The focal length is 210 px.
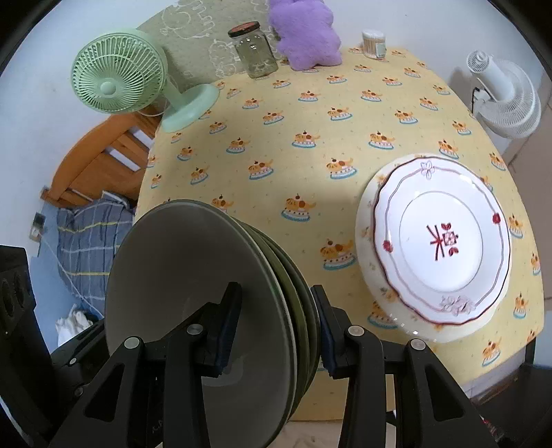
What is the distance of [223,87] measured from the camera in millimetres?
428

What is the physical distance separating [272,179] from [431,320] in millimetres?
260

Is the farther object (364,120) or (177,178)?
(177,178)

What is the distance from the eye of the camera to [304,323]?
8.1 centimetres

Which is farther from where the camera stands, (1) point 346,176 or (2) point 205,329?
(1) point 346,176

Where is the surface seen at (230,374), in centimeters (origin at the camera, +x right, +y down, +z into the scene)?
(-2.9, 9.1, 11.6)

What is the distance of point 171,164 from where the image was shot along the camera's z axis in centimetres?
37.8

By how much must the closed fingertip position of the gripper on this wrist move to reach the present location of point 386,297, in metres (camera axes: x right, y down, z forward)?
(0.099, 0.019, 0.037)

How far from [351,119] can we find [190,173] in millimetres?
292

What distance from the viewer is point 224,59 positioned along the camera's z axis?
1.332 ft

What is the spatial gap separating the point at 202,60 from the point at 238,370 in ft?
2.104

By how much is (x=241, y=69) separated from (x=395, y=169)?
1.665 feet

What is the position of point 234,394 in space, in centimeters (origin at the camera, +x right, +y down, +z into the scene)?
(-2.5, 9.8, 10.3)

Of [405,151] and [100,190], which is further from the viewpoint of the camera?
[100,190]

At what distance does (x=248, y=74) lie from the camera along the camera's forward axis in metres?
0.401

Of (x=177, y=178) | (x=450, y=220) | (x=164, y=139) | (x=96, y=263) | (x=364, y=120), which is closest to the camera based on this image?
(x=450, y=220)

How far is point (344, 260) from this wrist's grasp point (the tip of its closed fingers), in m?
0.127

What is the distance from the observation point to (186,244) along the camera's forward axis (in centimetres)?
11.9

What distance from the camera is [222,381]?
115 mm

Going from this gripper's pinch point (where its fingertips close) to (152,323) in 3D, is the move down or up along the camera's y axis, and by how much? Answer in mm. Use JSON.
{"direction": "down", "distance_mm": 24}

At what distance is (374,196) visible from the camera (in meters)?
0.200

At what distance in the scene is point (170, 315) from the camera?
5.14 inches

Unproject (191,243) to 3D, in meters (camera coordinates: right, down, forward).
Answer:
(-0.049, 0.004, 0.119)

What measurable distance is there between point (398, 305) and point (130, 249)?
0.696 feet

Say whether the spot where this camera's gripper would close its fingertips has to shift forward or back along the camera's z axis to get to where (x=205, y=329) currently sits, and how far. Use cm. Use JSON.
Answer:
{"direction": "back", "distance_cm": 5.2}

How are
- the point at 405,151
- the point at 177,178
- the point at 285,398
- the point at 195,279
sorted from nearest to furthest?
1. the point at 285,398
2. the point at 195,279
3. the point at 405,151
4. the point at 177,178

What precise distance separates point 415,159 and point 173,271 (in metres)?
0.254
